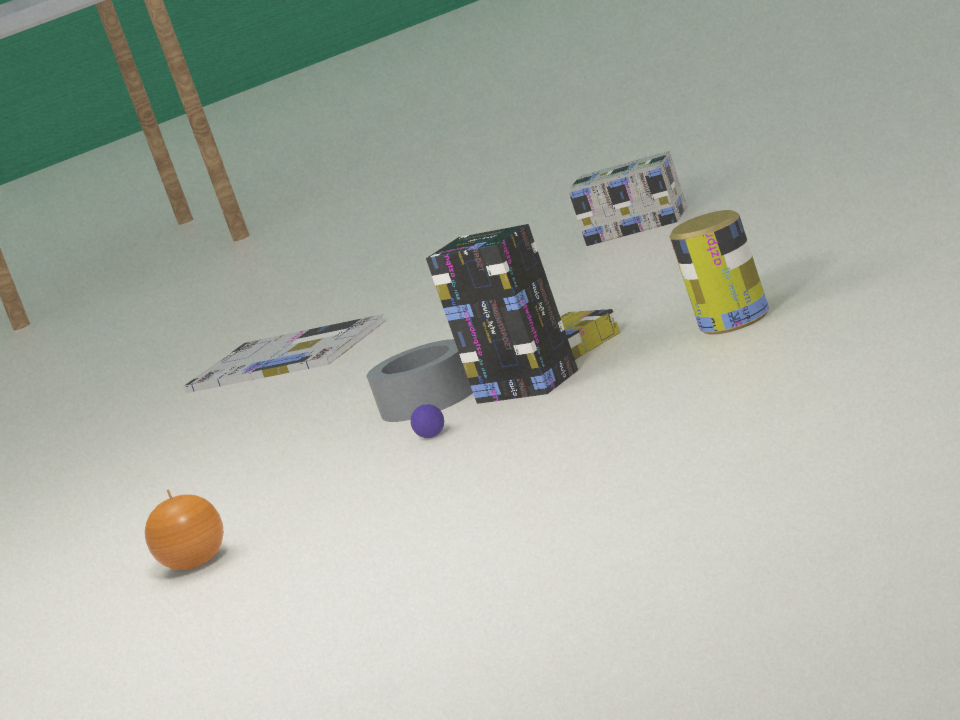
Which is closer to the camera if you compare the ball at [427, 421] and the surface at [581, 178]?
the ball at [427, 421]
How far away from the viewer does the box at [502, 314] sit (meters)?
2.53 m
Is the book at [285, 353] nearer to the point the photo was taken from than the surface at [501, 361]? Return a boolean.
false
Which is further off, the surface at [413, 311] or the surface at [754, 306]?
the surface at [413, 311]
